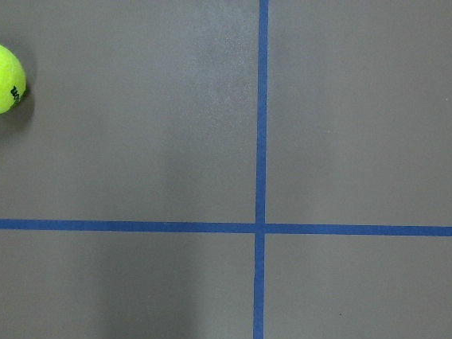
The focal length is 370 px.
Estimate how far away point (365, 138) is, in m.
0.391
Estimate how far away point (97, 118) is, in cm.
38.0
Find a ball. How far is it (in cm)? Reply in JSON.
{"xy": [9, 75], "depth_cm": 33.0}
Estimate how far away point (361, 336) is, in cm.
36.7
